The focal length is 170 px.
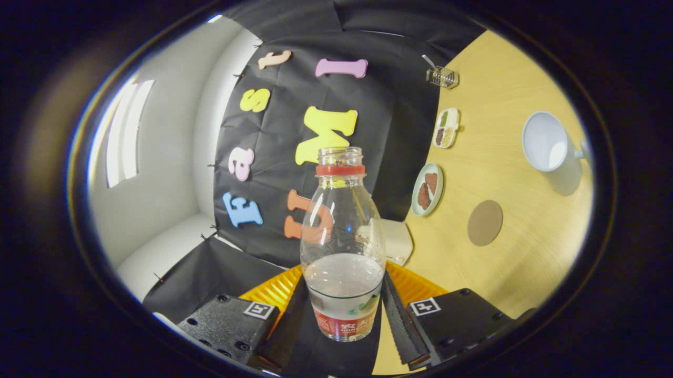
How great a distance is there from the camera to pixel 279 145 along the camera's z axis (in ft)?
2.924

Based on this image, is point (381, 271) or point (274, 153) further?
point (274, 153)

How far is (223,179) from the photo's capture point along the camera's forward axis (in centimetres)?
105.8

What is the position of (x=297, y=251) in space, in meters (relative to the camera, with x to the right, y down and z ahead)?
(-0.282, 0.413, 1.035)

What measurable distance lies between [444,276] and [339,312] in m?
0.346

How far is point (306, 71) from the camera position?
73.5 cm

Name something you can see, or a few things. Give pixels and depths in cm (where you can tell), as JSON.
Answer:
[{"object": "clear holder", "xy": [441, 77]}, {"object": "wooden table", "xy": [515, 273]}, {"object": "white block", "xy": [397, 239], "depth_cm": 57.4}, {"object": "pale green plate", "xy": [427, 189], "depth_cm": 60.0}, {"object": "small divided tray", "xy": [446, 127], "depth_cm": 52.6}, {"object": "white cup", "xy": [547, 142]}]

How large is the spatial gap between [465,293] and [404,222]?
2.605 feet

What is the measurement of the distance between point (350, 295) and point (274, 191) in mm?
969

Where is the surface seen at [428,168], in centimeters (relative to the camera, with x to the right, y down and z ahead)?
(35.5, -12.5, 63.4)

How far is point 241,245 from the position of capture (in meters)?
1.096

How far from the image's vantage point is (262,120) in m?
0.876

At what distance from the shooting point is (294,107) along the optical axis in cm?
81.7

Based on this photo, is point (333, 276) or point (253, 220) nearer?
point (333, 276)

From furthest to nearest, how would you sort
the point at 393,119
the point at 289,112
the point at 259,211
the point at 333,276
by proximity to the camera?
the point at 259,211 → the point at 289,112 → the point at 393,119 → the point at 333,276

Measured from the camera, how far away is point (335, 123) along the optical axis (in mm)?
781

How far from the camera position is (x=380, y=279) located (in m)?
0.105

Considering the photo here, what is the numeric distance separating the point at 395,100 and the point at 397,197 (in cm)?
54.8
